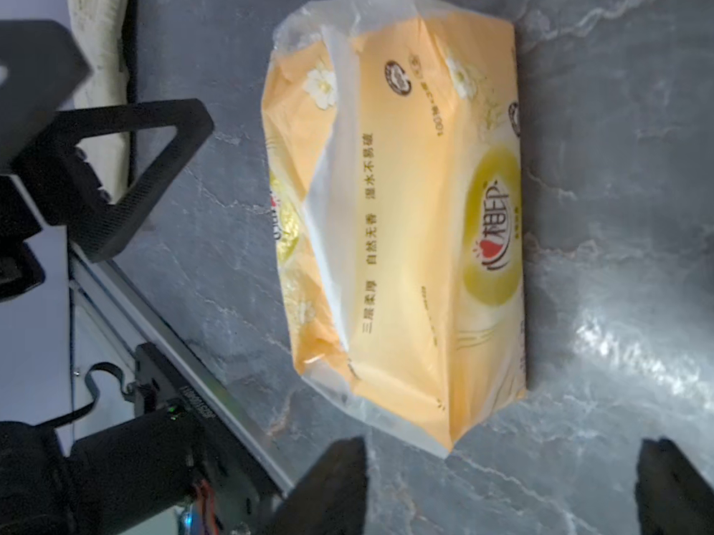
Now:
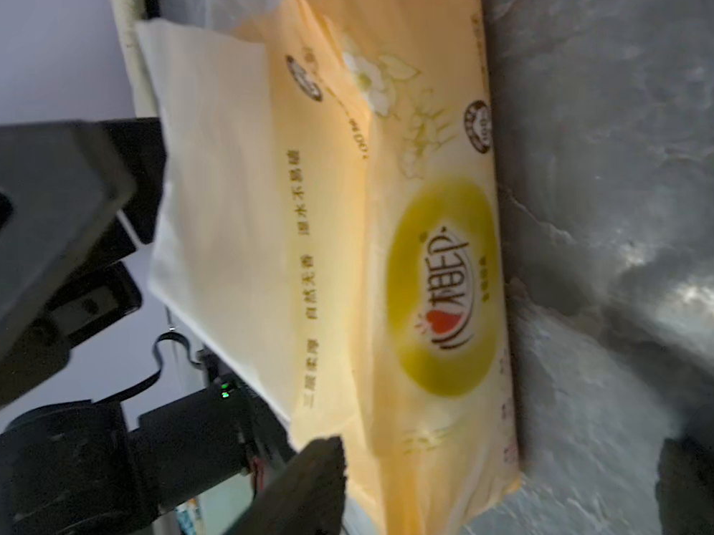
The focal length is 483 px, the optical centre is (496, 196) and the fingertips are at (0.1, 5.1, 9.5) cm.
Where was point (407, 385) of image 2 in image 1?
[464, 294]
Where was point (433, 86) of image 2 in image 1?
[493, 87]
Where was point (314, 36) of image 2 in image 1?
[423, 47]
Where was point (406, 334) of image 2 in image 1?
[468, 255]
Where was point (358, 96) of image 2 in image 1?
[451, 87]
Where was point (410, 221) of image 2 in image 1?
[479, 172]
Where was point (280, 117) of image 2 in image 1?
[365, 108]
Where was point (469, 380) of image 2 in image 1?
[503, 296]
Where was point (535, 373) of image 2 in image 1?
[541, 302]
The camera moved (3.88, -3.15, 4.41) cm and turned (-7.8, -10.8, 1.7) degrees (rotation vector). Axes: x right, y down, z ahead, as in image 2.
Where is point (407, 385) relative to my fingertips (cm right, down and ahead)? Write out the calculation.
Same point in image 1: (464, 294)
Lens distortion: small
Without the rotation = (464, 294) rotated by (7.8, 10.8, -1.7) degrees = (557, 227)
Shift in y = 227 − 385 = -158 px
Pixels from centre = 227 − 196 = 31 px
Depth = (focal length × move down − pixels from centre × move ahead) ÷ shift = (483 × (-3.15) − 31 × 4.41) ÷ (-158) = (-1521.45 − 136.71) ÷ (-158) = -1658.16 ÷ (-158) = 10.5 cm
Right of the camera ≈ -1.9 cm
Down from the camera ≈ 3.8 cm
Offset = (right, down, depth) − fingertips = (-1.9, 3.8, 10.5) − (0.1, 5.1, 9.5) = (-2.0, -1.3, 1.0) cm
Between the fingers? maybe
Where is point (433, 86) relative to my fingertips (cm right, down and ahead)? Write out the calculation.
Same point in image 1: (493, 87)
Lens distortion: small
Without the rotation = (493, 87) rotated by (7.8, 10.8, -1.7) degrees = (583, 11)
Shift in x = 583 − 433 = 150 px
Pixels from centre = 583 − 496 = 87 px
Depth = (focal length × move right − pixels from centre × move ahead) ÷ shift = (483 × 3.88 − 87 × 4.41) ÷ 150 = (1874.04 − 383.67) ÷ 150 = 1490.37 ÷ 150 = 9.9 cm
Right of the camera ≈ -1.3 cm
Down from the camera ≈ -2.1 cm
Offset = (right, down, depth) − fingertips = (-1.3, -2.1, 9.9) − (0.1, 5.1, 9.5) = (-1.4, -7.2, 0.4) cm
Between the fingers? no
